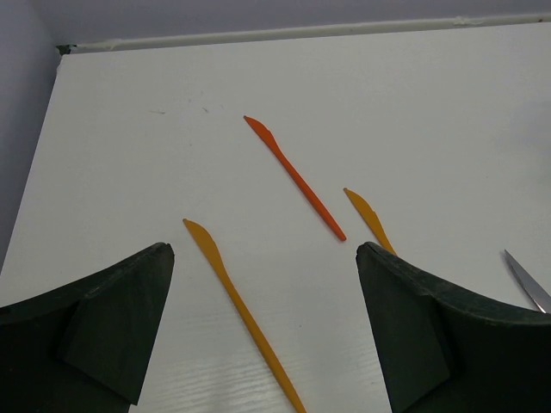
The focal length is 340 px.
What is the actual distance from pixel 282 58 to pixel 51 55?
1.049 ft

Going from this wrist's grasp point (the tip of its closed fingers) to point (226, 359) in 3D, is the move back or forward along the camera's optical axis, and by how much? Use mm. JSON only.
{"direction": "forward", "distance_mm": 98}

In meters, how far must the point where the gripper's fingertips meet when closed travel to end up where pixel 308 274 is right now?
0.145

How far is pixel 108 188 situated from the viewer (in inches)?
12.88

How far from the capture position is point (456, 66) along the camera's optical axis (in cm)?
45.6

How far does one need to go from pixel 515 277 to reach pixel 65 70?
549 mm

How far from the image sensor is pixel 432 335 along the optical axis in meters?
0.080

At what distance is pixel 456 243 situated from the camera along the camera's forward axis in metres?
0.307

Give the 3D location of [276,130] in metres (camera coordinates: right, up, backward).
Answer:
(-0.001, 0.091, -0.378)

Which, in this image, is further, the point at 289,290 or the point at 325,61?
the point at 325,61

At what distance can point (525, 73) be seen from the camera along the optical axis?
454mm

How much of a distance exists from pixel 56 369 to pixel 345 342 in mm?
220

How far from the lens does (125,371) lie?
0.105 m

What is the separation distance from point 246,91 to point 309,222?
7.78 inches

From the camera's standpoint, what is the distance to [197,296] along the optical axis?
0.272 metres

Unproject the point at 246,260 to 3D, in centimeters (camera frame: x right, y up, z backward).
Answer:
(-2.7, -4.2, -29.1)

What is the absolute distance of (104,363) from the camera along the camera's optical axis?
9.2 cm

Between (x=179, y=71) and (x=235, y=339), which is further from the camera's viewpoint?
(x=179, y=71)

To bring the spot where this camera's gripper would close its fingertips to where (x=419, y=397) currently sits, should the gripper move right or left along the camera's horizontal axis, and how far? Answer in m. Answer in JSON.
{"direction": "right", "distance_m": 0.043}

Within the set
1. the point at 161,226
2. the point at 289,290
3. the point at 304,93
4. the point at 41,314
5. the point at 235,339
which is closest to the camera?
the point at 41,314

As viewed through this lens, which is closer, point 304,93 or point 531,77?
point 304,93

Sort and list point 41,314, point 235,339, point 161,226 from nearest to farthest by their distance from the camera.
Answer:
point 41,314 → point 235,339 → point 161,226

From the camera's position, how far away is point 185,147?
36.0 cm

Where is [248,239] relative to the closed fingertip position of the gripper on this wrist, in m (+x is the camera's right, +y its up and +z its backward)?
(-0.021, -0.009, -0.153)

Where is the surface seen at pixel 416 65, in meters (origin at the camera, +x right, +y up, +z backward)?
(0.188, 0.198, -0.454)

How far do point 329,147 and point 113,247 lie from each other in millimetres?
236

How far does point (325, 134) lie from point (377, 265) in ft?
0.904
